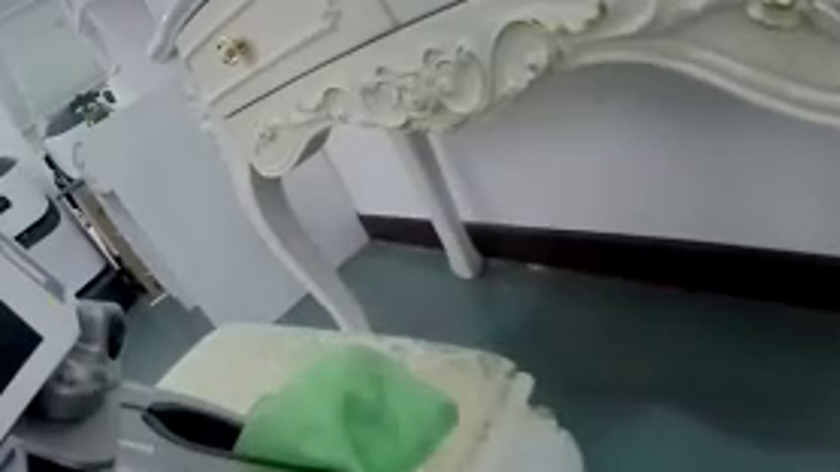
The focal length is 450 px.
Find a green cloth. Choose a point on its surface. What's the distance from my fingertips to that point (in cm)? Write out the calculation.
Where the fingertips would meet: pixel (334, 463), depth ~ 10.7 cm
Green cloth: pixel (358, 416), depth ~ 18.6 cm
Forward = object depth - fingertip depth = 18.6 - 10.7 = 7.9 cm
Right of the fingertips ~ 0.5 cm
Down from the fingertips ~ 1.8 cm
Straight-line distance = sqrt(forward**2 + right**2 + down**2) = sqrt(7.9**2 + 0.5**2 + 1.8**2) = 8.1 cm
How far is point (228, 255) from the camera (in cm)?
133.1
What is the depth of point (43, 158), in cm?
246.0
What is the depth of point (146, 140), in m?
1.17
